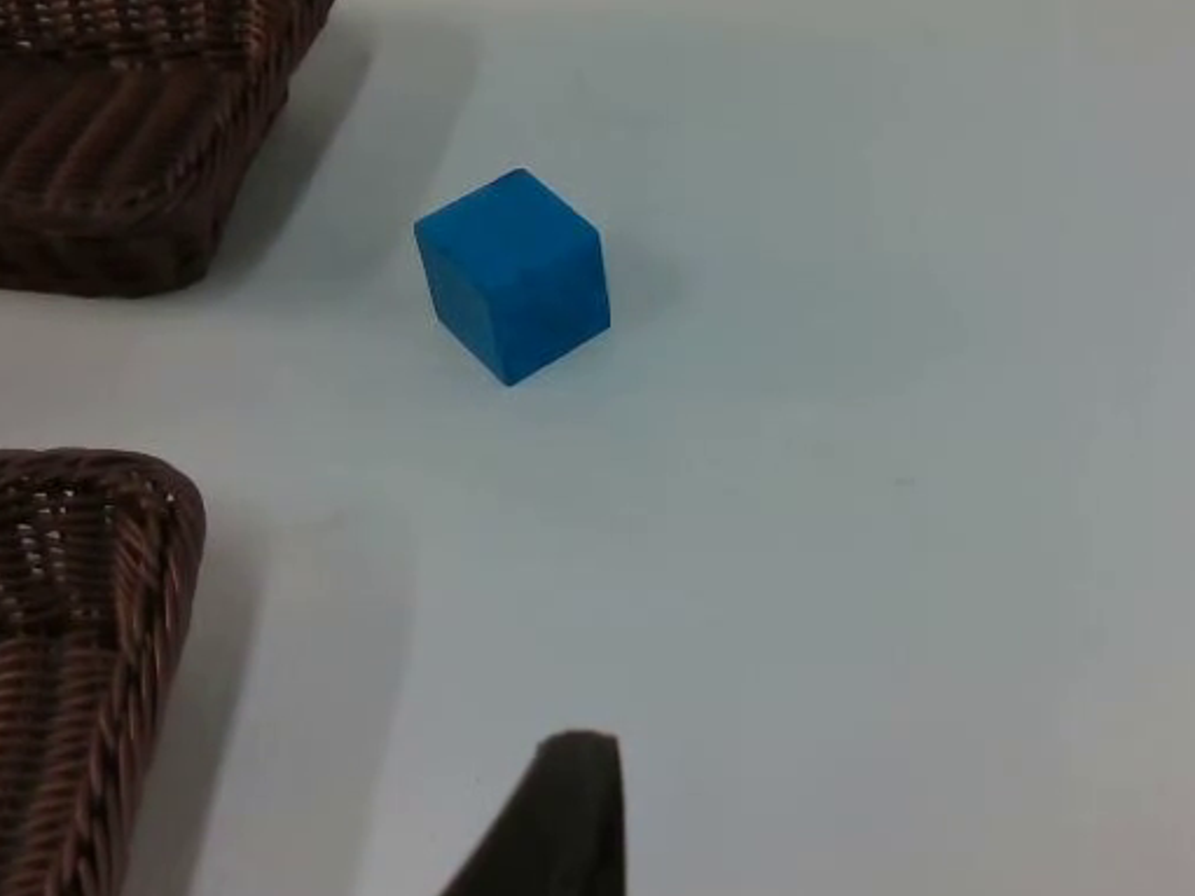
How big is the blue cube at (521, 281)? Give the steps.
Physical size ~ 6.7 cm
Edge pixels: (475, 193), (561, 357)
Apparent size = sqrt((561 - 475)**2 + (357 - 193)**2) = 185 px
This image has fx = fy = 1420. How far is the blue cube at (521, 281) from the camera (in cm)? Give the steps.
Distance = focal length * physical size / apparent size = 1420 * 6.7 / 185 = 51.4 cm
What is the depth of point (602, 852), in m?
0.092
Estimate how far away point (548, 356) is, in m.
0.531
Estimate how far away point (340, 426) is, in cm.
51.8
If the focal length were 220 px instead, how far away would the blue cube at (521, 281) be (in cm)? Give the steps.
Distance = focal length * physical size / apparent size = 220 * 6.7 / 185 = 8.0 cm
